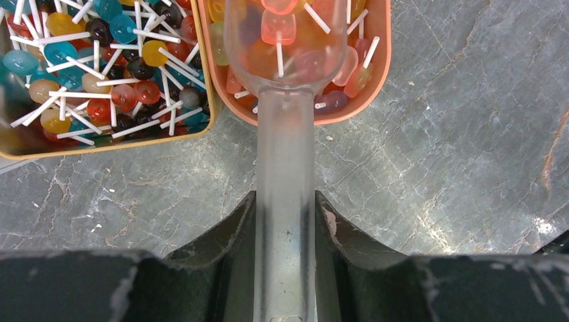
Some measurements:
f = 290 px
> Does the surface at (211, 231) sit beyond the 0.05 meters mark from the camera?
Yep.
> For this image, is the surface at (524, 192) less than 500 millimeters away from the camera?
Yep.
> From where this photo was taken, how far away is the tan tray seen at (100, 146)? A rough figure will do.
Around 16 centimeters.
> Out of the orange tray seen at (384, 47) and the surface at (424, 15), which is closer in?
The orange tray seen at (384, 47).
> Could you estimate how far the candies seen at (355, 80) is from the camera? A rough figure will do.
Around 17 centimeters.
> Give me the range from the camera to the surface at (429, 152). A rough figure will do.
Around 23 centimeters.
